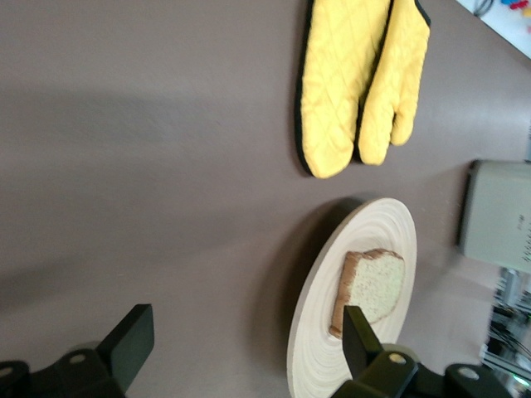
<question>Along the gripper's forward direction, how far do the fingertips have left to the bread @ <371, 281>, in cm? Round it.</question>
<answer>23 centimetres</answer>
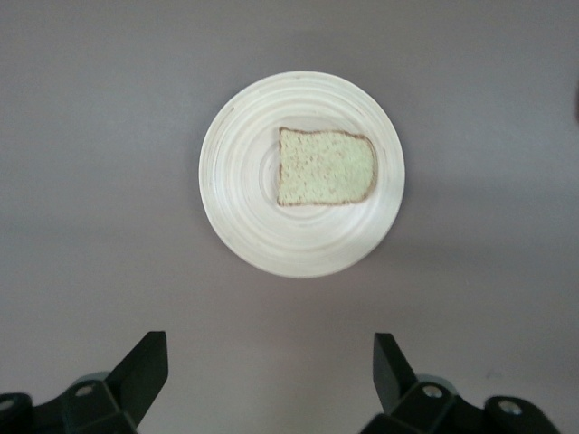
<question>Along the gripper's forward direction, how far do the fingertips have left to the plate @ <290, 241>, in cm? Round it.</question>
<answer>39 centimetres</answer>
